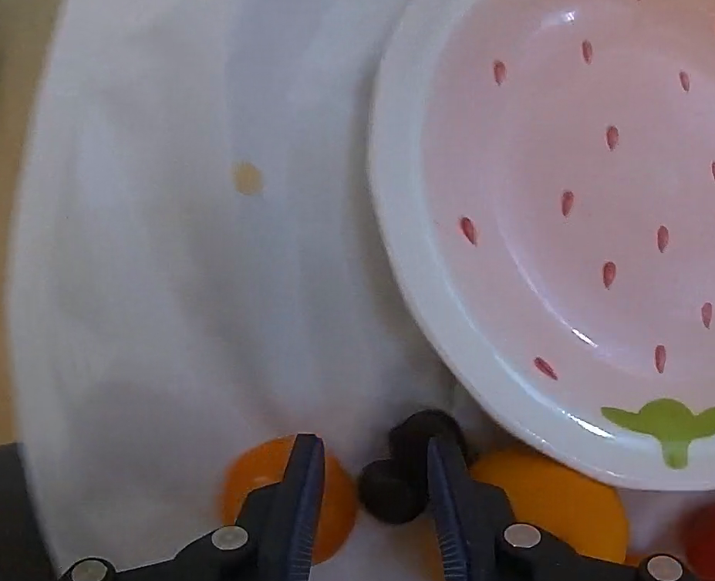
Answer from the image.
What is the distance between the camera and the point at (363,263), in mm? 149 mm
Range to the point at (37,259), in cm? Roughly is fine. 20 cm
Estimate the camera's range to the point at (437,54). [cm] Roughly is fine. 14 cm
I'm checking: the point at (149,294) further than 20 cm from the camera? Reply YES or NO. NO
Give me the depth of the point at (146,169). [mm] 151 mm
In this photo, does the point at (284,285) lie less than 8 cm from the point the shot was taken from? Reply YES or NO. NO
